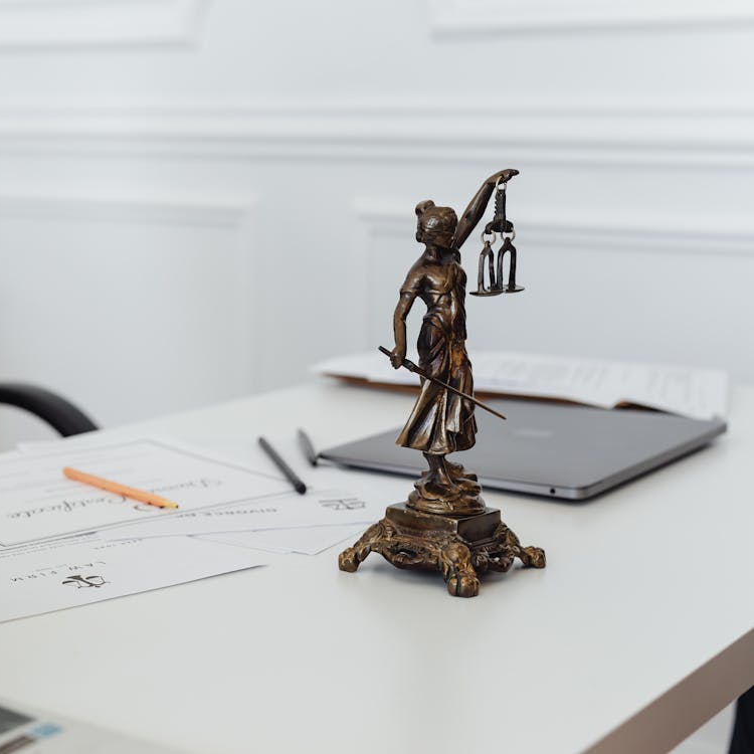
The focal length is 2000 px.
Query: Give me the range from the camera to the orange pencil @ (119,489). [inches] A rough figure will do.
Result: Approximately 47 in.
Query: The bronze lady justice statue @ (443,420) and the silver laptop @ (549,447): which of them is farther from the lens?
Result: The silver laptop.
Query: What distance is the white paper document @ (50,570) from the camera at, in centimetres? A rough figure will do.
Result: Approximately 104 cm.
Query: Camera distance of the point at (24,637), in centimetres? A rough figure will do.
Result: Approximately 96 cm.
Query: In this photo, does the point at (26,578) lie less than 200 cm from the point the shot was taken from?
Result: Yes.
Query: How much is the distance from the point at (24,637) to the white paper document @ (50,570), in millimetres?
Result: Approximately 89 mm.
